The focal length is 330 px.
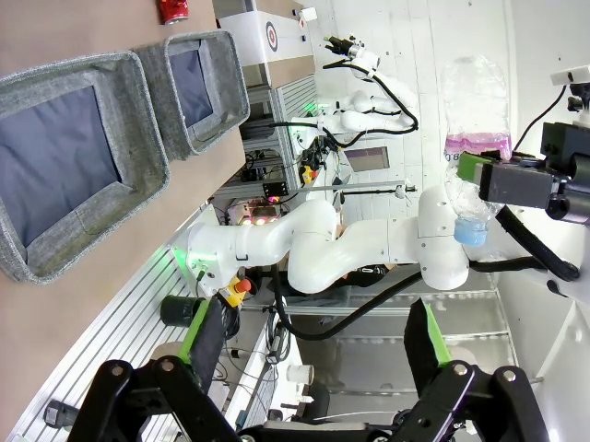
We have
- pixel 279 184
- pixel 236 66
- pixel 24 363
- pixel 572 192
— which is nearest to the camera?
pixel 572 192

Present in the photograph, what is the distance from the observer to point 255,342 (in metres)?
1.108

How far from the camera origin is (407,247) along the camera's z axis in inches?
26.41

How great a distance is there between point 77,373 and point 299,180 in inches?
62.98

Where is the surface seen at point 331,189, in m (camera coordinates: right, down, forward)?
(0.238, -0.265, 2.410)

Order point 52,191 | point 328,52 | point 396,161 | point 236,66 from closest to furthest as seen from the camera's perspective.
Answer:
point 52,191, point 236,66, point 328,52, point 396,161

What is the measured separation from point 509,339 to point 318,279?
2.999 m

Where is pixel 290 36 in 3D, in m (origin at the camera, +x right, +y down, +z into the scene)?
(-0.052, -1.270, 1.997)

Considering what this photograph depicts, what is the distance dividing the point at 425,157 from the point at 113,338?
3192 millimetres

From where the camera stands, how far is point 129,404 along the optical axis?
0.088 m

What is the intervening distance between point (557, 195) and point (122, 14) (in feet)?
2.185

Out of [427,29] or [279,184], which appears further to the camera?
[427,29]

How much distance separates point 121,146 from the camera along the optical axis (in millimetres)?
471

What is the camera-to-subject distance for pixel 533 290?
7.852 feet

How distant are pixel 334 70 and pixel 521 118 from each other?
1805 millimetres

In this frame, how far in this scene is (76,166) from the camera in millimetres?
394

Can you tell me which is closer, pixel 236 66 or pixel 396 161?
pixel 236 66

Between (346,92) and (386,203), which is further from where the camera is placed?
(386,203)

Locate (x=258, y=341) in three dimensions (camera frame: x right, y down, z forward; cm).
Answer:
(-13.6, 39.3, 108.8)

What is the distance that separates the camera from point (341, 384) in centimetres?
284.3

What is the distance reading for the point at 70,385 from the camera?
1.562 ft

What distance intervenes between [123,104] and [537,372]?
3.149 metres

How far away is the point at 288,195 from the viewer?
6.921 ft
